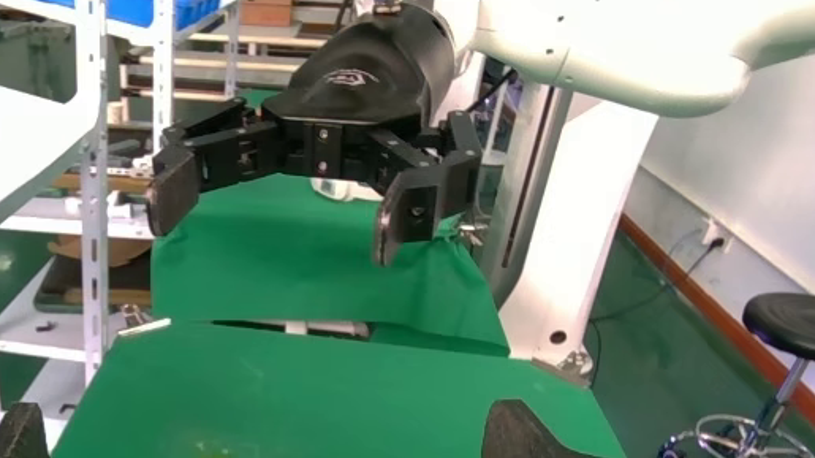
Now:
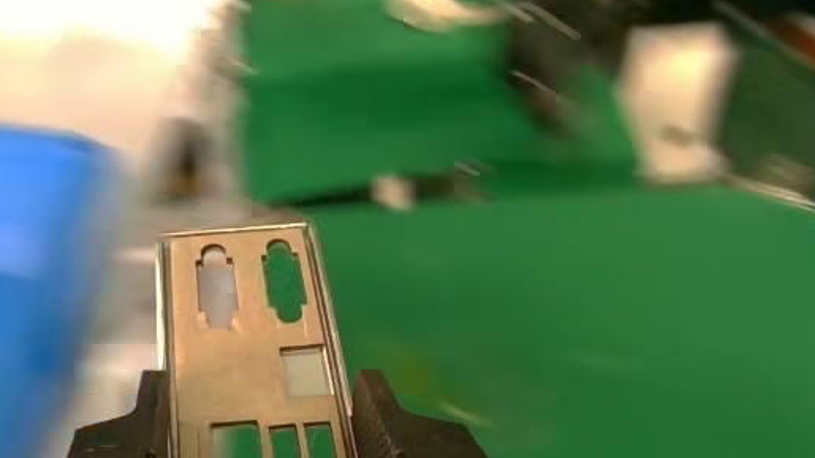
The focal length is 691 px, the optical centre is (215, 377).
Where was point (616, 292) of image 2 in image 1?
[416, 431]
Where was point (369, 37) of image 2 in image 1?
[293, 198]
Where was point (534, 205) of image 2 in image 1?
[375, 351]
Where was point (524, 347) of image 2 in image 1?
out of view
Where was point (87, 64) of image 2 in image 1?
out of view
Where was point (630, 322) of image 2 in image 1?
[420, 457]
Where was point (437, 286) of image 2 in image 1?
[269, 399]
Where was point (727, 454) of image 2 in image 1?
out of view
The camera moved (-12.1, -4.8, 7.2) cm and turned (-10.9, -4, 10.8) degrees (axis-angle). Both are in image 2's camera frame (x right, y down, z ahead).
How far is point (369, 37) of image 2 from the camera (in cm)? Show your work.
Same point in image 1: (293, 198)
Lens distortion: small
With the camera's turn undone = (293, 198) rotated by (10.9, 4, -10.8) degrees = (299, 29)
Disparity in x = 299 - 369 = -70 px
Pixels from centre = 299 - 215 = 84 px
Depth = (focal length * move right - pixels from centre * move ahead) / disparity = (691 * (-12.1) - 84 * 7.2) / (-70) = (-8361.1 - 604.8) / (-70) = -8965.9 / (-70) = 128.1 cm
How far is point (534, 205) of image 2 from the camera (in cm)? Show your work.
Same point in image 1: (375, 351)
Lens distortion: small
With the camera's turn undone = (375, 351) rotated by (10.9, 4, -10.8) degrees = (411, 180)
Disparity in x = 411 - 534 = -123 px
Pixels from centre = 411 - 215 = 196 px
Depth = (focal length * move right - pixels from centre * move ahead) / disparity = (691 * (-12.1) - 196 * 7.2) / (-123) = (-8361.1 - 1411.2) / (-123) = -9772.3 / (-123) = 79.4 cm
